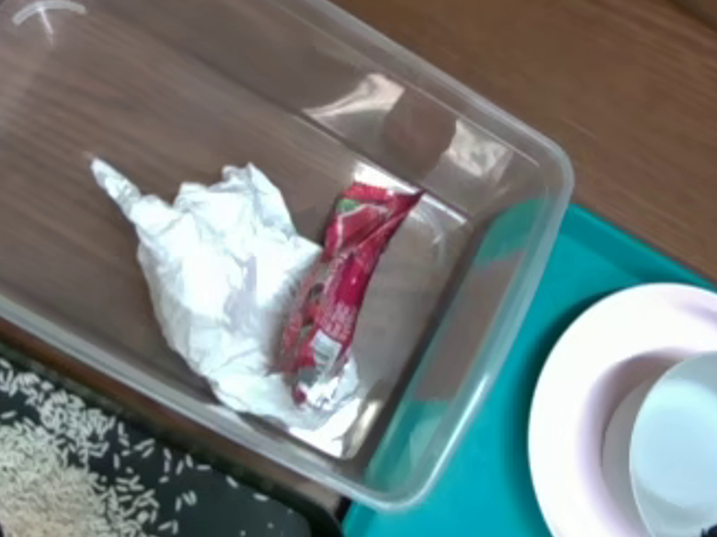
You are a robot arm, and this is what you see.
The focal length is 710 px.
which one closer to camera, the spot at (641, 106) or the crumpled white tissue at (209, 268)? the crumpled white tissue at (209, 268)
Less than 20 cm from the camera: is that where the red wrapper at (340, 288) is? no
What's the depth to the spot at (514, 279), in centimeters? 32 cm
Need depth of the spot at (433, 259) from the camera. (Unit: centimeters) 41 cm
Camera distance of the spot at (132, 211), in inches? 14 in
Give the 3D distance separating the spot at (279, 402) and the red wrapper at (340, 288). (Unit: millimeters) 65 mm
